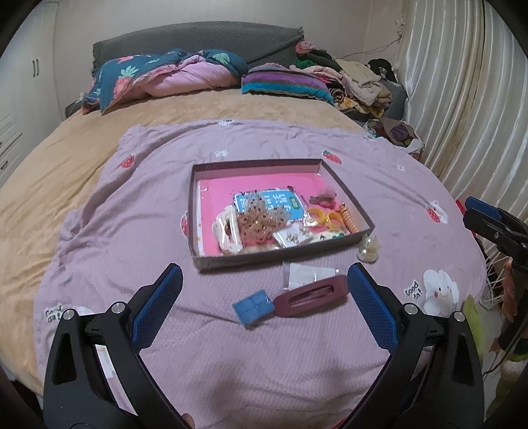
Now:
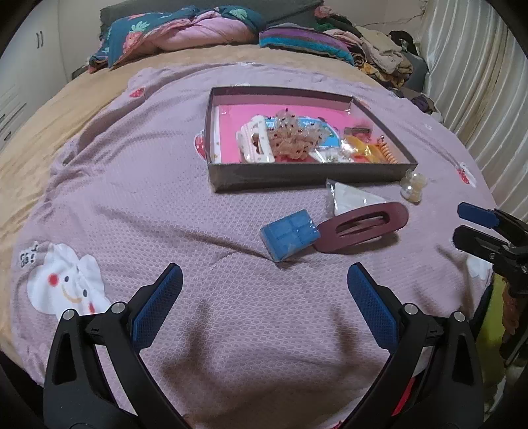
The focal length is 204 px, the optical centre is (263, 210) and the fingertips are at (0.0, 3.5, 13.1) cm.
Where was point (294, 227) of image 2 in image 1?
[255, 303]
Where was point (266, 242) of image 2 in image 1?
[236, 313]
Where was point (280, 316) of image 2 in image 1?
[247, 362]
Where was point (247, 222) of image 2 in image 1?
[223, 297]
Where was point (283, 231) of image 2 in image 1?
[246, 307]
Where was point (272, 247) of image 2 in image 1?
[240, 317]
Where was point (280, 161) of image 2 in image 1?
[247, 247]
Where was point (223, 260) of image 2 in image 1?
[207, 324]
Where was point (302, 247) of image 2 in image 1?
[261, 316]
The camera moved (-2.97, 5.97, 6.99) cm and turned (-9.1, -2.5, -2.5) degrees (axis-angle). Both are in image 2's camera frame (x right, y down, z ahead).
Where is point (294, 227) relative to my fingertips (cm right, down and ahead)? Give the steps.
Match in image 1: (255, 303)
Lens distortion: too large to triangulate
Depth by eye ≈ 16.8 cm
Right of the camera = (x - centre x) * depth / focal length = (294 - 263) * 16.8 / 204 = 2.6 cm
Down from the camera = (y - centre y) * depth / focal length = (227 - 210) * 16.8 / 204 = 1.4 cm
From the fingertips = (right, down, depth) - fingertips = (2.6, 1.4, 16.8) - (0.0, 3.5, 13.1) = (2.6, -2.1, 3.7) cm
Between the fingers? no
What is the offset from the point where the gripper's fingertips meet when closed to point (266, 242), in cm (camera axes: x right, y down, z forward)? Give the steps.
Match in image 1: (236, 313)
Lens distortion: too large to triangulate
Depth by eye ≈ 16.9 cm
Right of the camera = (x - centre x) * depth / focal length = (266 - 263) * 16.9 / 204 = 0.2 cm
Down from the camera = (y - centre y) * depth / focal length = (242 - 210) * 16.9 / 204 = 2.7 cm
From the fingertips = (right, down, depth) - fingertips = (0.2, 2.7, 16.9) - (0.0, 3.5, 13.1) = (0.2, -0.8, 3.8) cm
Between the fingers? no
